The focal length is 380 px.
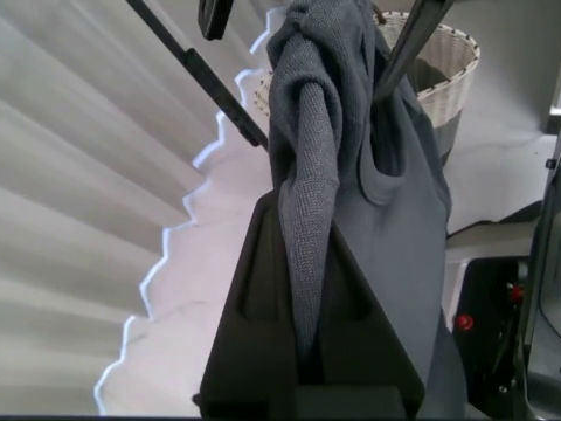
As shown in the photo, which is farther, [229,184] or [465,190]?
[229,184]

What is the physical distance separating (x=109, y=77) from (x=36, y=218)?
489 millimetres

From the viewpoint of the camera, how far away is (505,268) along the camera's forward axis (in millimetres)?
834

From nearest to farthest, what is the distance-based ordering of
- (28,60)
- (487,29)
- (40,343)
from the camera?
1. (28,60)
2. (40,343)
3. (487,29)

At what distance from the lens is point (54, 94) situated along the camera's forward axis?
3.439 feet

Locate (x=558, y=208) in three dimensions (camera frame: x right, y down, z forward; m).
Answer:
(0.258, -0.002, 0.369)

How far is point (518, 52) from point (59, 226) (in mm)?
1541

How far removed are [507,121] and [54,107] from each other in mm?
1327

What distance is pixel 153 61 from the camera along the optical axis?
50.92 inches

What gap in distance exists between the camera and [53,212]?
3.601ft

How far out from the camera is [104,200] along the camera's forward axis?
125.0 cm

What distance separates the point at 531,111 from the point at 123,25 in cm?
126.3

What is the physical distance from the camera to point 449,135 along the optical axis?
96.1 cm

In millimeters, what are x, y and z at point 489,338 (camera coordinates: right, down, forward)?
(413, 255, 776)

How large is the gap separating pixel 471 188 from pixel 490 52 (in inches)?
19.94

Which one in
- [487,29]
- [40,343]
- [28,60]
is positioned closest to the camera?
[28,60]

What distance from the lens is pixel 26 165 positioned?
40.24 inches

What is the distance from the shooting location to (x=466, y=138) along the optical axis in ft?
3.867

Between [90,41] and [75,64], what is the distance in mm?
89

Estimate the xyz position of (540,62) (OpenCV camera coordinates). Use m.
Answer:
(0.784, -0.448, 1.194)

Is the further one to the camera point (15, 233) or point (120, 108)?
point (120, 108)

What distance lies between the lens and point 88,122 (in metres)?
1.148
